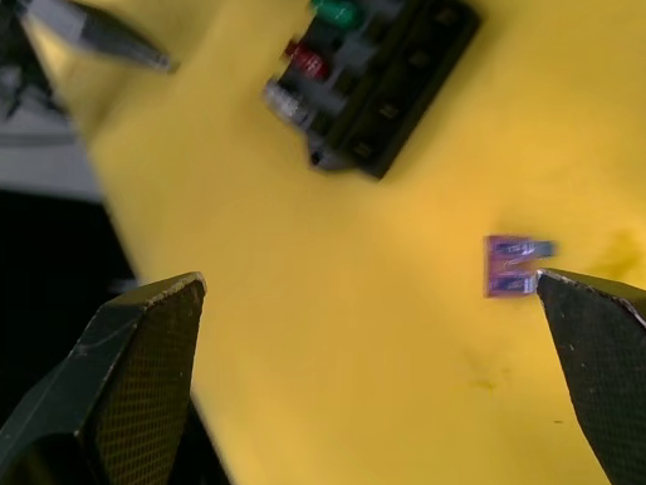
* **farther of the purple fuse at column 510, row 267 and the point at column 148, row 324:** purple fuse at column 510, row 267
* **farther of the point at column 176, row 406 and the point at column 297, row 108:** point at column 297, row 108
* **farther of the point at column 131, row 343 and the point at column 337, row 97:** point at column 337, row 97
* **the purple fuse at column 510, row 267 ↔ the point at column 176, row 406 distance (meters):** 0.10
